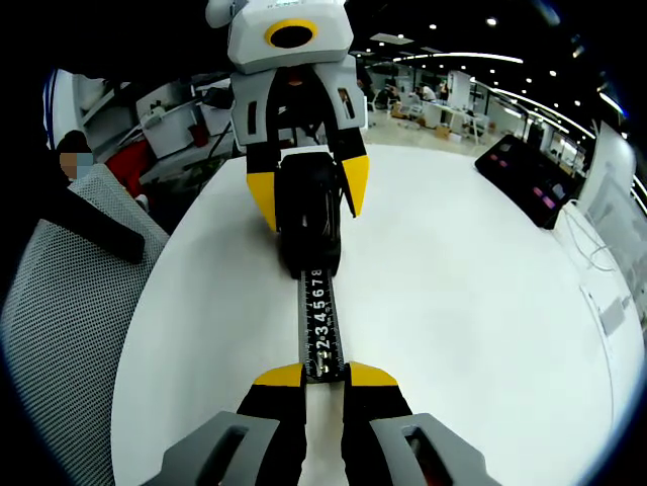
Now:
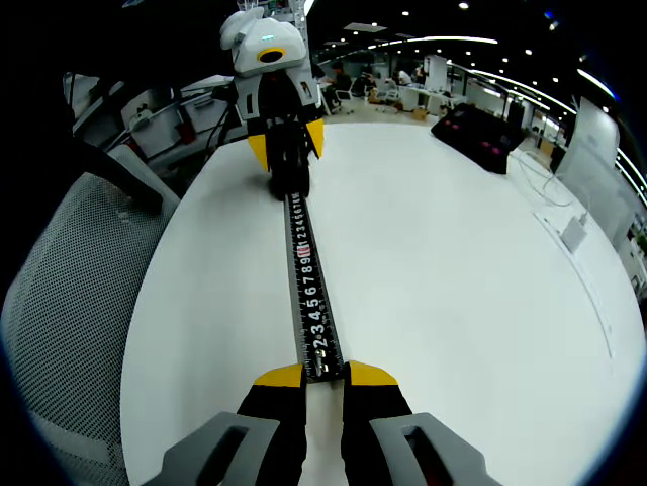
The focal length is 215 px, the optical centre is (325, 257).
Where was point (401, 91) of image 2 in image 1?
[425, 107]
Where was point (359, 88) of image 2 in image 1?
[382, 101]
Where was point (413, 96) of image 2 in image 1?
[437, 113]
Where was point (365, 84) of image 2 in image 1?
[388, 97]
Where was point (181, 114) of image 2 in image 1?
[195, 115]
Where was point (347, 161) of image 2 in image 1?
[385, 210]
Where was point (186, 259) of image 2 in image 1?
[167, 347]
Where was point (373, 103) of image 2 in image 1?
[396, 117]
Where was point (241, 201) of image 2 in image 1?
[238, 263]
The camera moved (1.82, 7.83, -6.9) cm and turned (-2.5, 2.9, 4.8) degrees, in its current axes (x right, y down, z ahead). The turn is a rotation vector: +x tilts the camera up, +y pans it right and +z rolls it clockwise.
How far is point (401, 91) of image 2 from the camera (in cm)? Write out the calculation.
Same point in image 1: (425, 107)
Lens distortion: too large to triangulate
Depth: about 295.7 cm
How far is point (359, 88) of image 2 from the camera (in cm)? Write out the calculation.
Same point in image 1: (382, 101)
Lens distortion: too large to triangulate
Depth: about 364.8 cm
